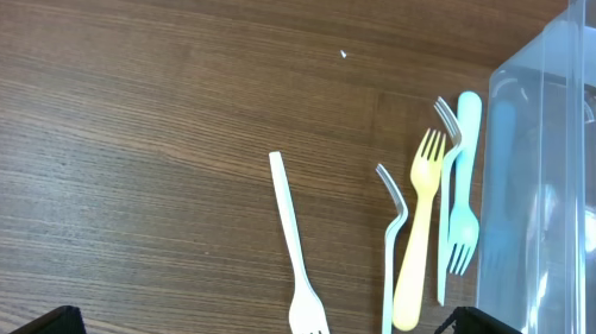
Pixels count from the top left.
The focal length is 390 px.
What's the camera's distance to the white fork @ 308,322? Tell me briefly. The camera is 27.8 centimetres from the white fork @ 308,322.
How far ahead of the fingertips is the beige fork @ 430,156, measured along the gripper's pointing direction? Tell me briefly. About 23.0 centimetres, forward only.
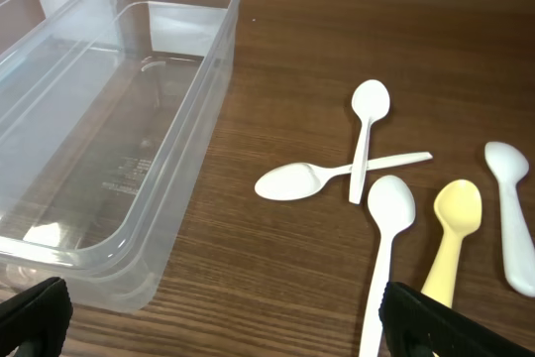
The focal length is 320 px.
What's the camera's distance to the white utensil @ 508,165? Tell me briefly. The camera is 27.5 centimetres from the white utensil @ 508,165.
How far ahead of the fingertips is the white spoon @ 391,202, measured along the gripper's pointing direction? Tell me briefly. About 15.0 centimetres, forward only.
